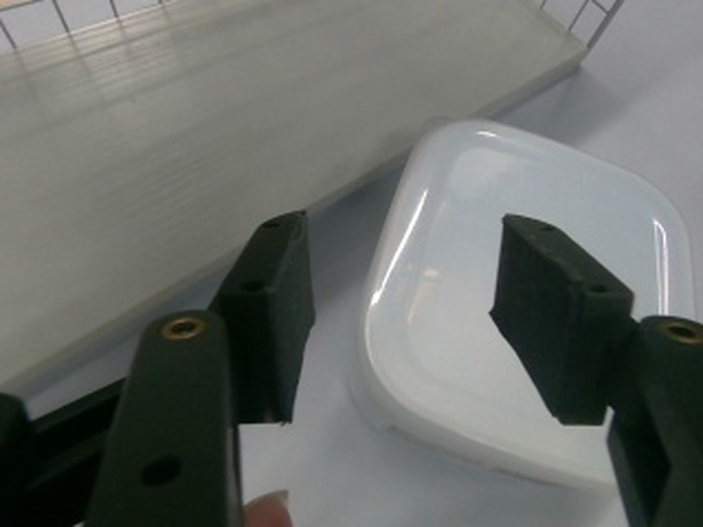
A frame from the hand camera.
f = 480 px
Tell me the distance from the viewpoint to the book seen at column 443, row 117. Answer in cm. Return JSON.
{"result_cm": null}
